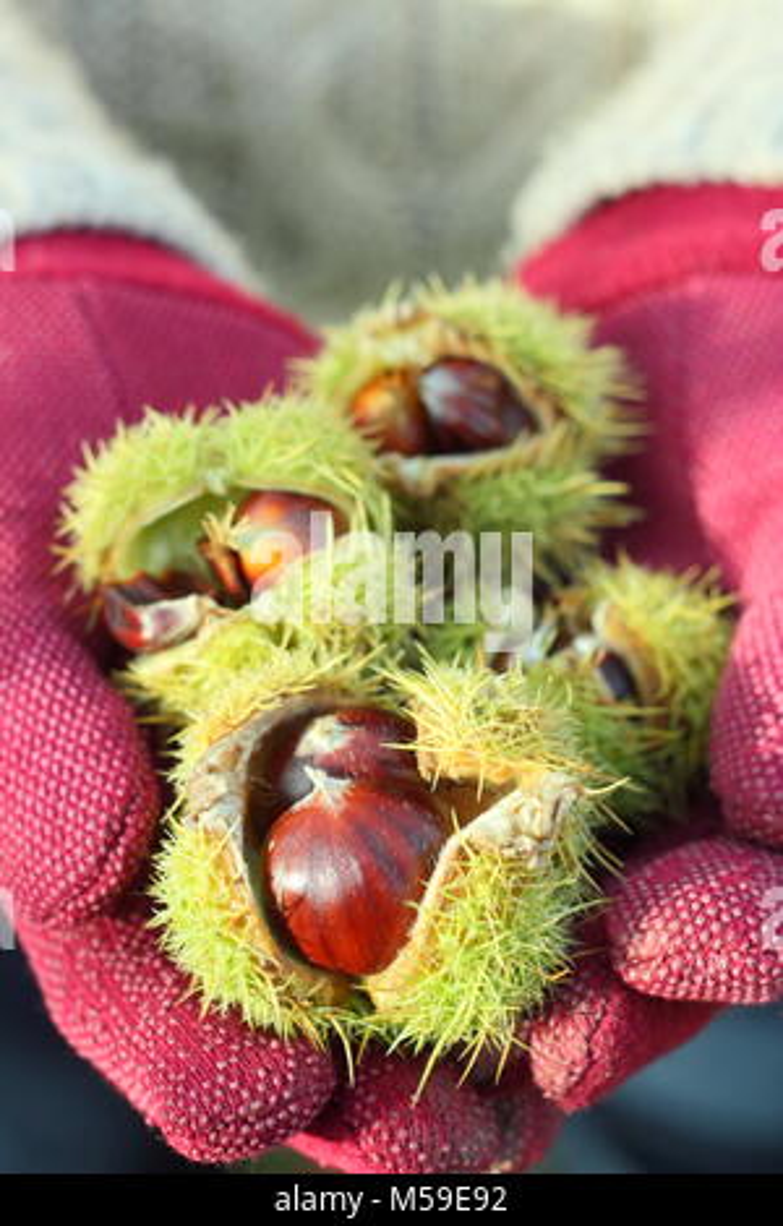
depth of the chestnut husk at (465, 882)
(in inches)
11.6
Quick one: depth of the cluster of chestnut burrs at (387, 726) in inches?
12.4
Of the surface at (739, 183) and the chestnut at (351, 872), which is a longer way from the camera?
surface at (739, 183)
How far does the camera sit from the spiky green husk at (494, 885) in inches?
11.6
